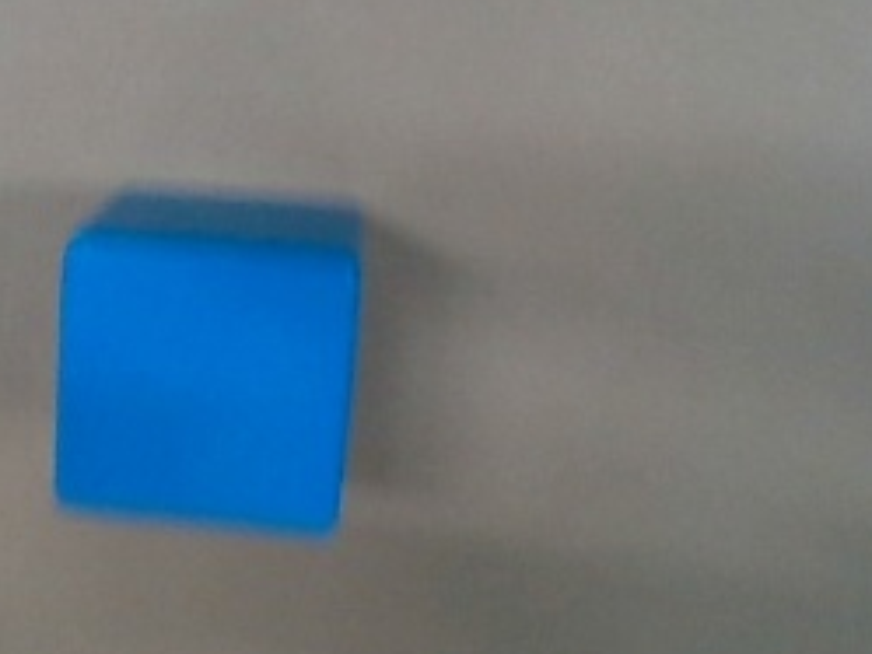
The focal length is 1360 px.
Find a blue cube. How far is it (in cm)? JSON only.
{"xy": [204, 358], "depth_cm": 22.5}
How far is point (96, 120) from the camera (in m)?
0.264
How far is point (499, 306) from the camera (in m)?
0.266
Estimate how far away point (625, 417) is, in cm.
26.9
